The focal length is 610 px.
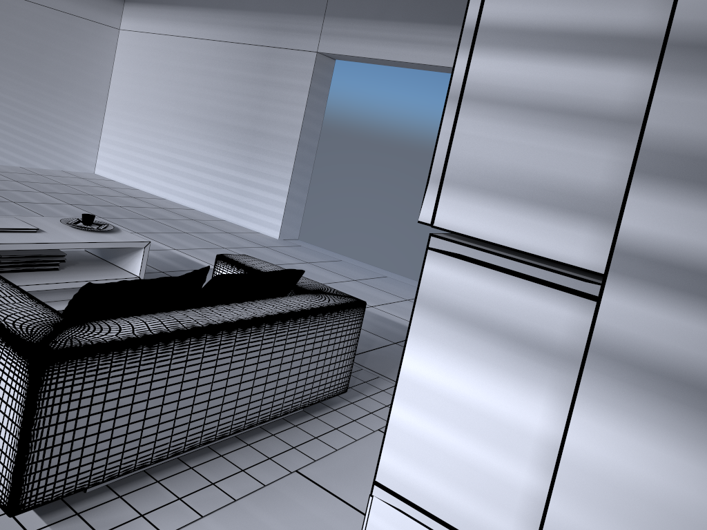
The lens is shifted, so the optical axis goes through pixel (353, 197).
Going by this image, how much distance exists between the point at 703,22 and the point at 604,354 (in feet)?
1.03

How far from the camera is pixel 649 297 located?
555 millimetres

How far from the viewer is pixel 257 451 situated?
245 cm

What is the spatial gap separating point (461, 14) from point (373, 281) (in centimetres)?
276

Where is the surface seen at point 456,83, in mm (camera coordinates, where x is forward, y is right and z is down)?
(887, 150, -166)

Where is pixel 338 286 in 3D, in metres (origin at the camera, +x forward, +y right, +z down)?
(5.50, -0.13, 0.81)

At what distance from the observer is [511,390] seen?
2.66 ft

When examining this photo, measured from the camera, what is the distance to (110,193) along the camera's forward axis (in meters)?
7.86

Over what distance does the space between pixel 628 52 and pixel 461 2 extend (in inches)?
219

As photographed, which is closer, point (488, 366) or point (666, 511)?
point (666, 511)

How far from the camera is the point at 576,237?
77cm

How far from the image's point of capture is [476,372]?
840 mm

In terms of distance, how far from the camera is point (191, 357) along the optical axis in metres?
2.12

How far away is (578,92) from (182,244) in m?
5.45

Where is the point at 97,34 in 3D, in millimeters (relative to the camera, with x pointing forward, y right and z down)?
(8906, -3754, -2379)

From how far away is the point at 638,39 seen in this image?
2.43 feet

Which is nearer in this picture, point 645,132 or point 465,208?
point 645,132

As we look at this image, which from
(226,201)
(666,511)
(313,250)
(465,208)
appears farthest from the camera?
(226,201)

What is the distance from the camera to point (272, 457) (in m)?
2.43

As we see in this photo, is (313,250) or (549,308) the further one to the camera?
(313,250)

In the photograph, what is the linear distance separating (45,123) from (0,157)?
0.76m

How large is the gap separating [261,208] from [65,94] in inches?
145

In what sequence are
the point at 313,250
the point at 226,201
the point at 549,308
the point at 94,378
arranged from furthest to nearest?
the point at 226,201 > the point at 313,250 > the point at 94,378 > the point at 549,308
